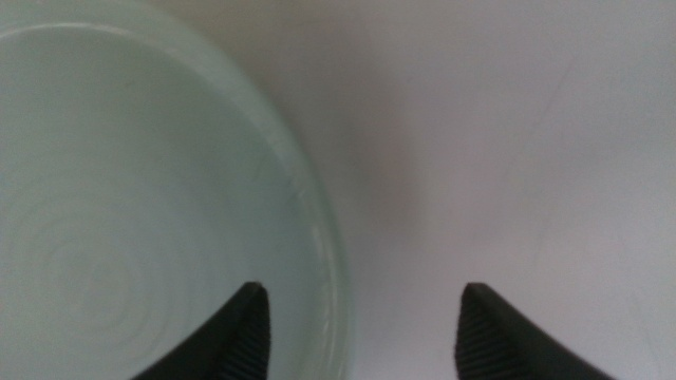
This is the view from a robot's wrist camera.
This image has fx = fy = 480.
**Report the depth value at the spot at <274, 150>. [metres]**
The spot at <274, 150> sits about 0.153 metres away.

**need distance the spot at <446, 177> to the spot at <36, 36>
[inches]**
5.5 inches

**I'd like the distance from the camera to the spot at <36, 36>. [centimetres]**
15.8 centimetres from the camera.

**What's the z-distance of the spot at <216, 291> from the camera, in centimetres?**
Somewhere near 16.5 centimetres.

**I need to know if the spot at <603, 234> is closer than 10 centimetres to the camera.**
No

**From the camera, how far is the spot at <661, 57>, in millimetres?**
Looks like 128 millimetres.

